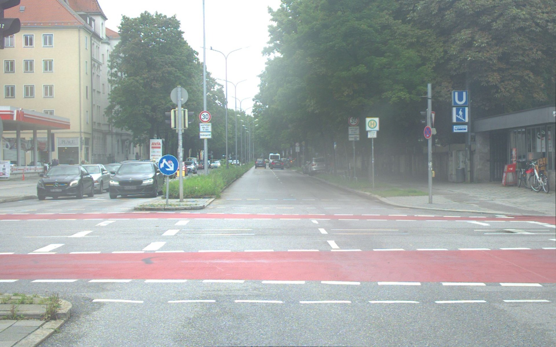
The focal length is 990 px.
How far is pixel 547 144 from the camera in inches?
1539

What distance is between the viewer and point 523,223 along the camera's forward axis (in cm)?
2316

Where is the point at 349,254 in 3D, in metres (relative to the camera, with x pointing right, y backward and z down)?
(1.13, -15.39, 1.29)

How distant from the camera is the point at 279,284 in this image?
1182 cm

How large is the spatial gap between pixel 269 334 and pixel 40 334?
1.94 m

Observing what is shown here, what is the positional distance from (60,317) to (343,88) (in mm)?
38872

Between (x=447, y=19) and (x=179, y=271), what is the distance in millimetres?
37296

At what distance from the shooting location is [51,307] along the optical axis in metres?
9.31

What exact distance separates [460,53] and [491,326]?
3959cm

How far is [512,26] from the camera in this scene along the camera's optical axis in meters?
44.9

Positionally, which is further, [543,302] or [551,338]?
[543,302]

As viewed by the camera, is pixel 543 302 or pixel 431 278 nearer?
pixel 543 302

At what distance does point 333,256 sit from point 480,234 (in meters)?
5.35

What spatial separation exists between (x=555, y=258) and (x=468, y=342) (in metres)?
7.13

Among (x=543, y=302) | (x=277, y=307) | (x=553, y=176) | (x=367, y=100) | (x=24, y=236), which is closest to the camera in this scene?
(x=277, y=307)

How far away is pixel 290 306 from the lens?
1025 centimetres

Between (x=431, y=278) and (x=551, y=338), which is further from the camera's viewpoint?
(x=431, y=278)

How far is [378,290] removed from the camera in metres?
11.4

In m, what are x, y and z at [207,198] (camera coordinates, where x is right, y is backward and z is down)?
(-2.46, -35.34, 1.00)

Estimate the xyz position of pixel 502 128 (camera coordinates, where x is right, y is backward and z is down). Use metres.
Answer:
(10.41, -45.65, -1.88)

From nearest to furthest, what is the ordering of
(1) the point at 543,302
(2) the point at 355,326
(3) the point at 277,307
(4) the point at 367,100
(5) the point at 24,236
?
(2) the point at 355,326 < (3) the point at 277,307 < (1) the point at 543,302 < (5) the point at 24,236 < (4) the point at 367,100

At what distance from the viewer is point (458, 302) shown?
10.5 meters

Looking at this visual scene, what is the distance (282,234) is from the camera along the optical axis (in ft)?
63.7
